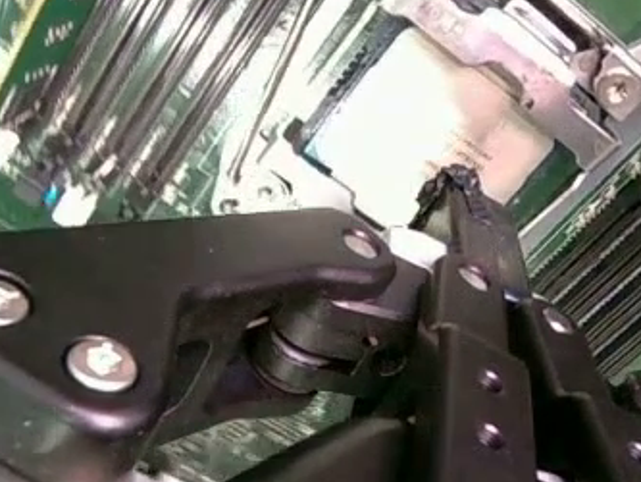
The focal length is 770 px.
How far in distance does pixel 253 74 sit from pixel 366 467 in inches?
4.58

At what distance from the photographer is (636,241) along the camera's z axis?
0.18 metres

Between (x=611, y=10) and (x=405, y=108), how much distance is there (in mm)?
49

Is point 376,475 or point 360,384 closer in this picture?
point 376,475

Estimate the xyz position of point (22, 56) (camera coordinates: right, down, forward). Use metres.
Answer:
(-0.056, -0.035, 0.154)

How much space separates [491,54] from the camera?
0.15m

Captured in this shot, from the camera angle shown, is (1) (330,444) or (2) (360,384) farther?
(2) (360,384)

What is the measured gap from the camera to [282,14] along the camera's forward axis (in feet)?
0.56

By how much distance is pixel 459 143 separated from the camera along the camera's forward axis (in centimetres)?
17.2

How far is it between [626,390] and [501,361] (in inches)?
1.26

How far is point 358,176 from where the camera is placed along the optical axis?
0.593 feet

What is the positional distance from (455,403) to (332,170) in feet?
0.34

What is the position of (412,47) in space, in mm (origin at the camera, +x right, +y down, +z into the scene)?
(20, -41, 164)

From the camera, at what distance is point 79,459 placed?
72 millimetres

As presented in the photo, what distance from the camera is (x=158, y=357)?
80 millimetres

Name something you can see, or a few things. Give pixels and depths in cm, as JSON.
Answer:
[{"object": "cpu", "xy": [397, 116], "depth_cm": 17.2}]

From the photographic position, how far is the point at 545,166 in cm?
17.3

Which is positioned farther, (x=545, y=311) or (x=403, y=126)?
(x=403, y=126)
